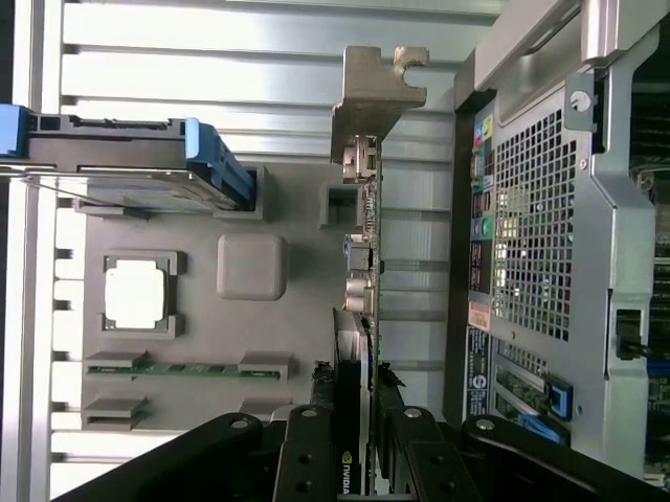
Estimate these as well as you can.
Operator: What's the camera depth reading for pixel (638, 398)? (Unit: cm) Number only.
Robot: 15.8
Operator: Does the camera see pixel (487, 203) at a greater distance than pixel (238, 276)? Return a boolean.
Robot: True
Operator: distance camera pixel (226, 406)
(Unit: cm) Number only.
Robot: 31.6
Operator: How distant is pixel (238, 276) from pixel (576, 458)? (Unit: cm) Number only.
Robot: 13.4
